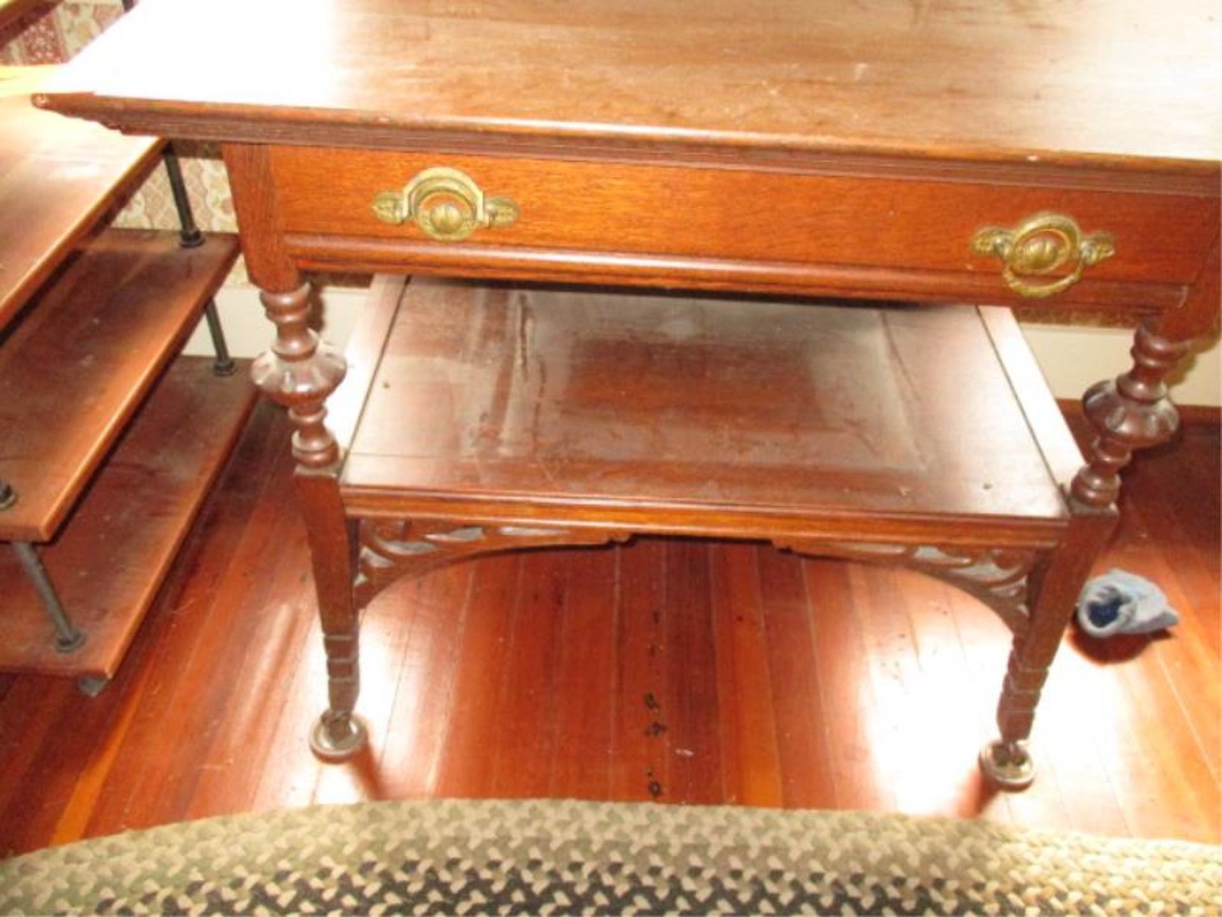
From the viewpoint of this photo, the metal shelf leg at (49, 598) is 1.7 m away.
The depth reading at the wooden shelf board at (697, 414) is 1.7 m.
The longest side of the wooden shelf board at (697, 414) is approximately 0.7 m.
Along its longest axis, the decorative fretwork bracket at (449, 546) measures 0.3 m.
